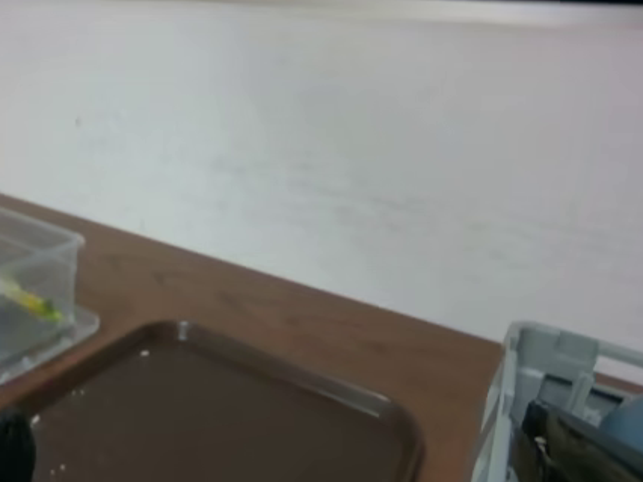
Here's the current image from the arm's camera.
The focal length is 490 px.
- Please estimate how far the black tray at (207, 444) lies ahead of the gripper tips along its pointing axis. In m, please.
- 0.224 meters
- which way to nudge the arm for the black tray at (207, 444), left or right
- left
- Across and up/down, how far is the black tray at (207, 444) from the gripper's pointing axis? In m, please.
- left: 0.048 meters, down: 0.219 meters
